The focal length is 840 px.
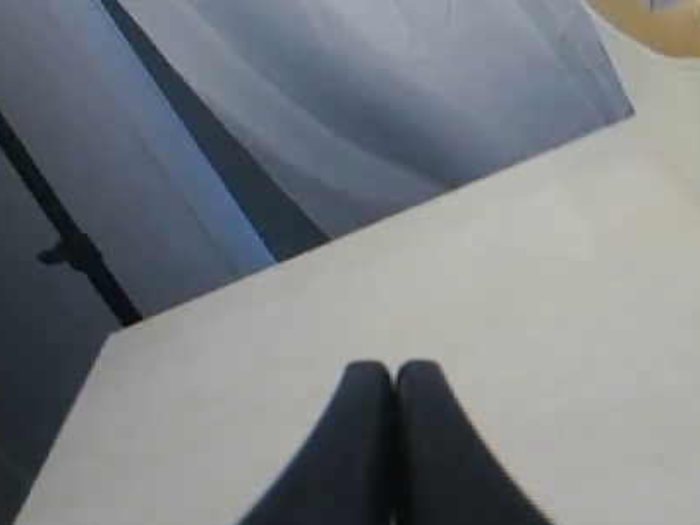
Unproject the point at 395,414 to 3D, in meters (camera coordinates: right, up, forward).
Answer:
(0.005, -0.018, 0.100)

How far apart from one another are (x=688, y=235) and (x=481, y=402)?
0.576 ft

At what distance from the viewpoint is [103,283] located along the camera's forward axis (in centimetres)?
89.2

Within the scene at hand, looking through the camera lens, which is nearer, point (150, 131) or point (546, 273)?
point (546, 273)

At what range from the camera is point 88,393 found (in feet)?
2.471

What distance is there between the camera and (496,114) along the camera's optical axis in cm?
88.2

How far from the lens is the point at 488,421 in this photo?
1.614 feet

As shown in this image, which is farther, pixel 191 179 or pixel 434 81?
pixel 191 179

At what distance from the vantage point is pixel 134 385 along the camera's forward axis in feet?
2.383

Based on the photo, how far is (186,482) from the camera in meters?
0.581

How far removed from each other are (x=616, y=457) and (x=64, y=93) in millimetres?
828

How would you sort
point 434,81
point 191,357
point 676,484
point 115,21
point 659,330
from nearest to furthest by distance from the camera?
point 676,484, point 659,330, point 191,357, point 434,81, point 115,21

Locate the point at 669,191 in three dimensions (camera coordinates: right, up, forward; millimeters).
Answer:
(227, 50, 589)

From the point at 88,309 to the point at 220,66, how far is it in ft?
1.450

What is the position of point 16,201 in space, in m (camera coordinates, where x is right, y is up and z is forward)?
(-0.426, 0.080, 1.105)

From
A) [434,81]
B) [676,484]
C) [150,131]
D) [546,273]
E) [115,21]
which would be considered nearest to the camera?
[676,484]

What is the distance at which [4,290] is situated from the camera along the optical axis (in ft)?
3.963

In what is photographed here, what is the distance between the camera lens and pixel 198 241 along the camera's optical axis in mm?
1164

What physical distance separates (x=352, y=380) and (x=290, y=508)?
3.1 centimetres

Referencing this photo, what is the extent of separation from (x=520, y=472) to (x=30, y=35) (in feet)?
2.559

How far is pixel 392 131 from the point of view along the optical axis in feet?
3.061

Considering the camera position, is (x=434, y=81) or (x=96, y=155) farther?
(x=96, y=155)

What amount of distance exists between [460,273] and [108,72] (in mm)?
584
